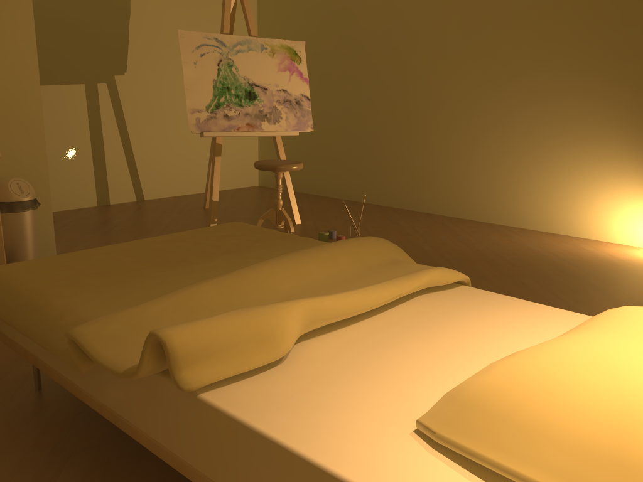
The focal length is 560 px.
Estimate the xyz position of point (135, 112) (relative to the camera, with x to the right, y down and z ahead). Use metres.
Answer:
(-1.74, -1.21, 5.23)

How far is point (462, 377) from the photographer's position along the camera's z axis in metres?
1.22

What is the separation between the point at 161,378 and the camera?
120 centimetres

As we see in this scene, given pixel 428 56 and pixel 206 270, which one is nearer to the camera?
pixel 206 270

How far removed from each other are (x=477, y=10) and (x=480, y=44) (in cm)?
27

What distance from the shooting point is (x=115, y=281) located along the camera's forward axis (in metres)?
1.68

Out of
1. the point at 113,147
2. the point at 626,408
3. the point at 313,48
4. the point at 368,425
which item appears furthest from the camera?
the point at 313,48

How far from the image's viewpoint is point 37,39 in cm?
447

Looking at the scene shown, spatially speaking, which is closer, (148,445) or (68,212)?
(148,445)

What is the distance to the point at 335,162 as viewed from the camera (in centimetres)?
575

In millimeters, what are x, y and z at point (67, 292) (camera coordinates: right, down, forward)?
(-717, 146, 1573)

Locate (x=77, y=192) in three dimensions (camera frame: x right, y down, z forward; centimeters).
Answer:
(-216, -43, 494)

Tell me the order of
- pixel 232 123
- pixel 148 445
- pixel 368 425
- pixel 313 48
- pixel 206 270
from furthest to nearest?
pixel 313 48
pixel 232 123
pixel 206 270
pixel 148 445
pixel 368 425

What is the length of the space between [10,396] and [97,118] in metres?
3.64

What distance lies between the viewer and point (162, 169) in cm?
556

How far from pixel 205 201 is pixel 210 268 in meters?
3.37

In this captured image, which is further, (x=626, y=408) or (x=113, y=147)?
(x=113, y=147)

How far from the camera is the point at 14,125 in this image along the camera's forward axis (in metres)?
3.16

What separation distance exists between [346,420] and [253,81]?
3588 millimetres

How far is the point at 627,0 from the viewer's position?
382 centimetres

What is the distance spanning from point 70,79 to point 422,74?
3037 mm

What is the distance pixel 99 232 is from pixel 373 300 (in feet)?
10.4

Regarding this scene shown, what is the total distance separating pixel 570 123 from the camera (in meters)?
4.19
